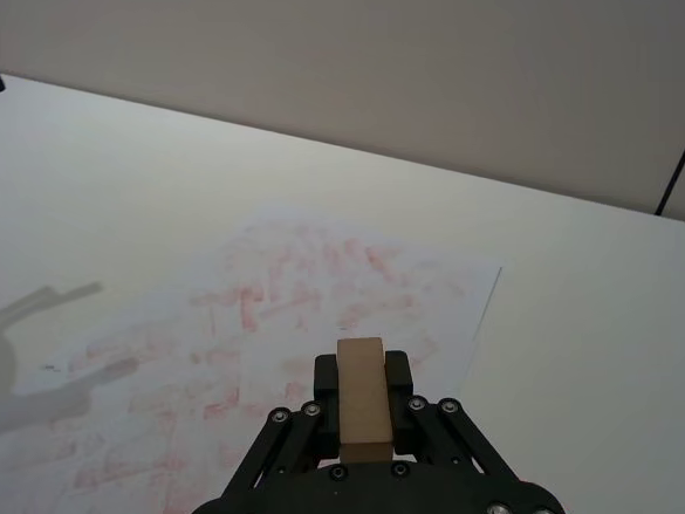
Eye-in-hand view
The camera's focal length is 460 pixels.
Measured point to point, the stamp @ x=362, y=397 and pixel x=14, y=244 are 0.332m apart.
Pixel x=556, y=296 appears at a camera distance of 0.315m.
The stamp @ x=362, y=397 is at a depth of 0.152m.
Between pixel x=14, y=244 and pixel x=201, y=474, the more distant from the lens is pixel x=14, y=244.
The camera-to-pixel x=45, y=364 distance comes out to 0.261m.
